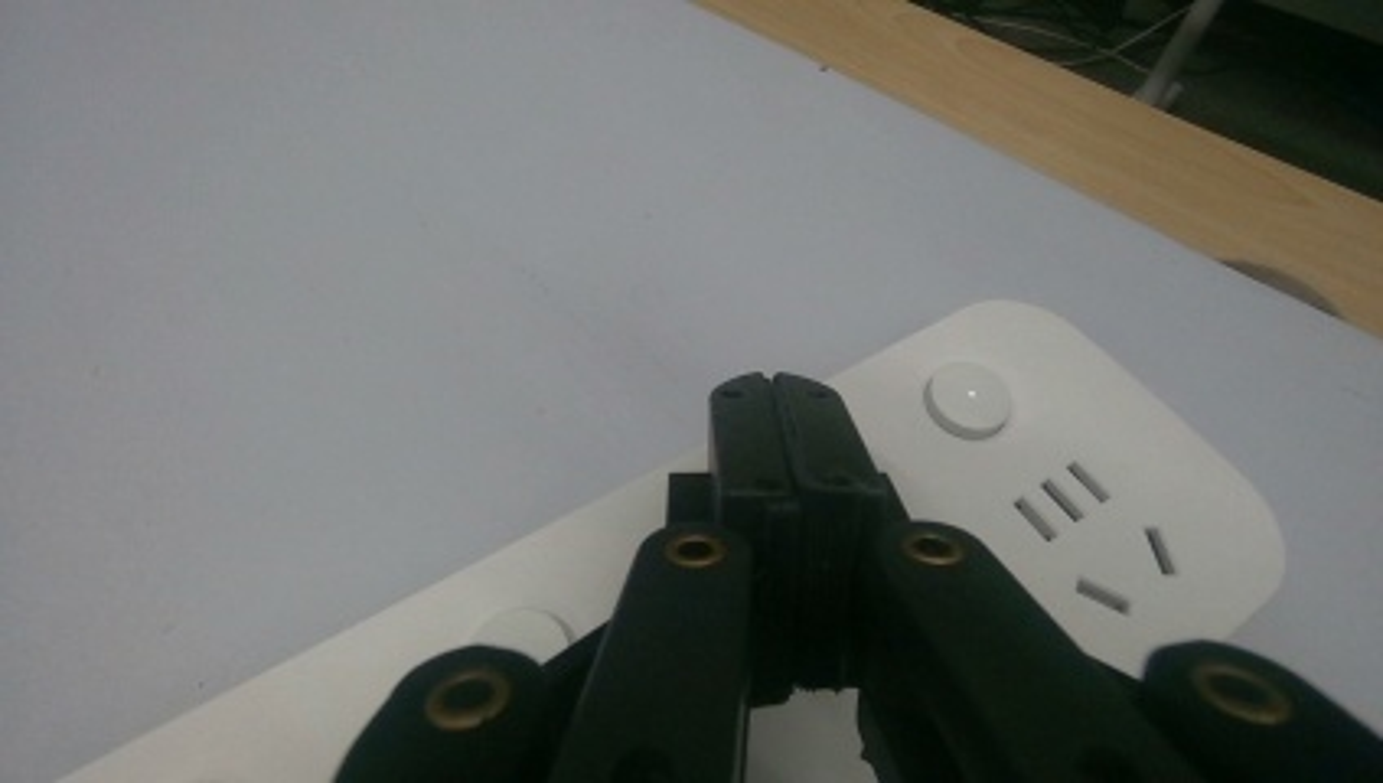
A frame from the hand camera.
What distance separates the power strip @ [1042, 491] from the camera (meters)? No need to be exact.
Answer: ~0.11 m.
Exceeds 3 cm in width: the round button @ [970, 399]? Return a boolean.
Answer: False
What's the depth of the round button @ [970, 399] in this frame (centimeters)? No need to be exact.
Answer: ~12 cm.
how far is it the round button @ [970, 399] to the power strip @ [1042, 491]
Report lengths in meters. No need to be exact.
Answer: ~0.02 m.
